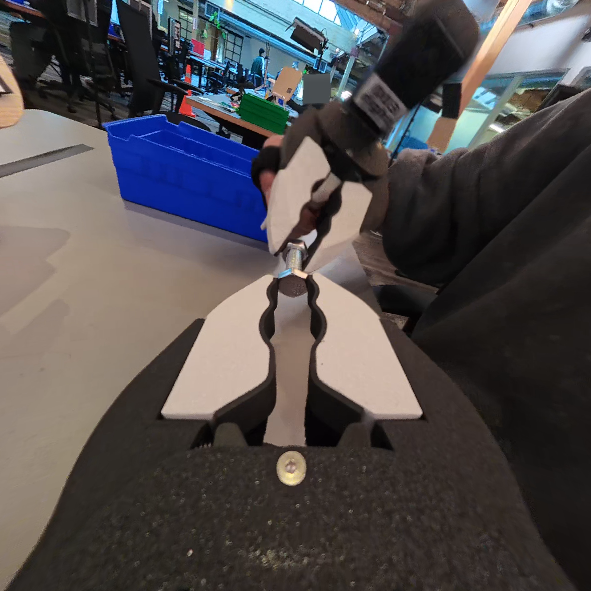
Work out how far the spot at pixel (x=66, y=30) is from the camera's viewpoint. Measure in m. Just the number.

2.298

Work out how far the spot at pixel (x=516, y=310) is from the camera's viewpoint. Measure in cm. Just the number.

26.4

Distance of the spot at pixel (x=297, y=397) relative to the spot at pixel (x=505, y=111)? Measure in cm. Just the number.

628.3

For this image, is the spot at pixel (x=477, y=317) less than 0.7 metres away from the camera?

Yep

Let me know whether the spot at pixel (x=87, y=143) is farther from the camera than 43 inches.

Nope

